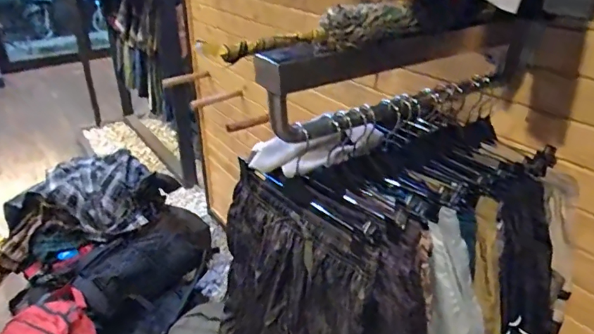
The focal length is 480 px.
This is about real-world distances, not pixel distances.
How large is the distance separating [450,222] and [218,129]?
1.469 meters

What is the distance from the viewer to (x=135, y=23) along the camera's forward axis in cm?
253.5

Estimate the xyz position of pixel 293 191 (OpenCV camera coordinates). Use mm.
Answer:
(-5, 38, 733)

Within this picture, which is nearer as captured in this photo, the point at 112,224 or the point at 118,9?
the point at 112,224

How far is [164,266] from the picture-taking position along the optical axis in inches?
63.85

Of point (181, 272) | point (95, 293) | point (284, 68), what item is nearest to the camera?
point (284, 68)

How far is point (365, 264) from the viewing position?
0.617m

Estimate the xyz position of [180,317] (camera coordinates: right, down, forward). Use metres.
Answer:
(-0.380, 0.491, 1.565)

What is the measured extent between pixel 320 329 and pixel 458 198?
27.8 centimetres

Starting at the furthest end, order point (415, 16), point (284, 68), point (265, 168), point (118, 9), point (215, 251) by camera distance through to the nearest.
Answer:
point (118, 9)
point (215, 251)
point (265, 168)
point (415, 16)
point (284, 68)

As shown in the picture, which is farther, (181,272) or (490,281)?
(181,272)

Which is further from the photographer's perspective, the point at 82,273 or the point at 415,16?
the point at 82,273

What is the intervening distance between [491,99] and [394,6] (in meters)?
0.333

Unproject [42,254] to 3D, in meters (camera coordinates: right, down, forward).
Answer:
(-0.952, 0.329, 1.805)

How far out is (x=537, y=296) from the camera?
31.84 inches

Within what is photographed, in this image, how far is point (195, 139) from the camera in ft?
7.867

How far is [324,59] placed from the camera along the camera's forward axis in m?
0.613

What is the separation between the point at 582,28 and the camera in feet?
2.466

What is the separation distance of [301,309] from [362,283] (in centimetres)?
16.1

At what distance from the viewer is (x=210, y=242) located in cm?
205.0

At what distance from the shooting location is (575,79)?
78.8cm

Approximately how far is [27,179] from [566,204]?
2168 mm

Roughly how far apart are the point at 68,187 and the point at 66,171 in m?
0.143
